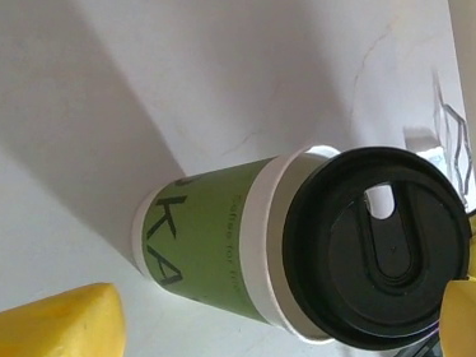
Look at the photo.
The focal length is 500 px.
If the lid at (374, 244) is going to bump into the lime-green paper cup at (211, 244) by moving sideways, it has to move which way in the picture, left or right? left
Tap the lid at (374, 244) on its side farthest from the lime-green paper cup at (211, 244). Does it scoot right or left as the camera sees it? left
